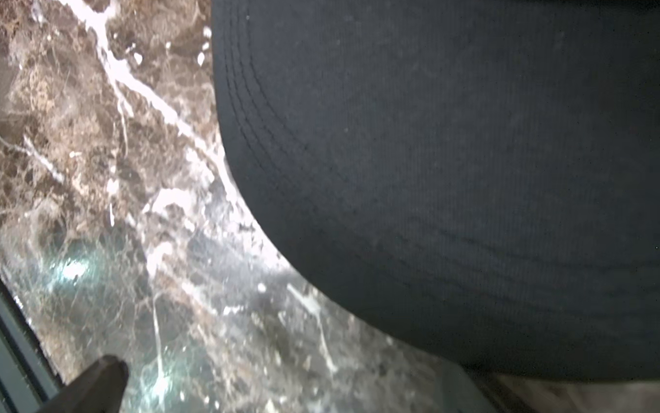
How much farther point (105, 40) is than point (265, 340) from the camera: 2 centimeters.
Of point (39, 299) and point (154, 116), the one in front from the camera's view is point (154, 116).
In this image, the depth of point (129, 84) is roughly 14 centimeters.
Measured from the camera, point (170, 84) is 14 centimeters away.
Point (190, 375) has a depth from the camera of 14 centimeters.
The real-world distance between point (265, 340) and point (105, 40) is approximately 16 centimeters.
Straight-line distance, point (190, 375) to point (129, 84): 13 centimeters.
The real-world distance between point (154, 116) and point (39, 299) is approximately 13 centimeters.
